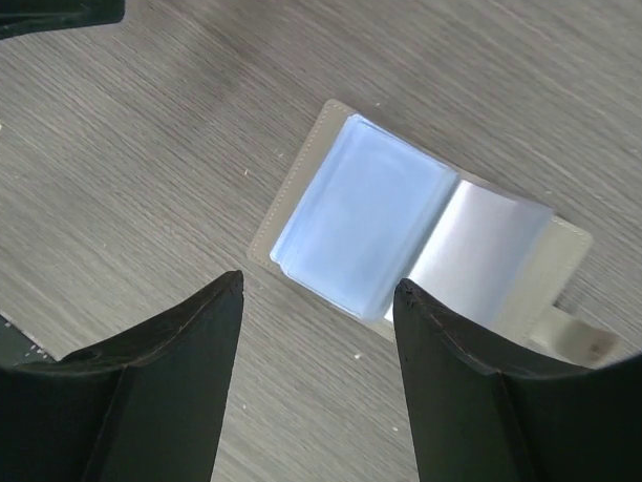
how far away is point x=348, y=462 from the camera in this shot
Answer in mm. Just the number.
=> 248
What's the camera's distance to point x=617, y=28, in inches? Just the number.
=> 8.4
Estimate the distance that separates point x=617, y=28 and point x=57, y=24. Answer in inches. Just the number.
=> 10.1
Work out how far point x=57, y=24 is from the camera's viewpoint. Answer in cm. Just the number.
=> 11.2
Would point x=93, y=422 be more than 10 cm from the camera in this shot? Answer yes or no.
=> No.
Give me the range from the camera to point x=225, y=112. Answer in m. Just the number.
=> 0.241
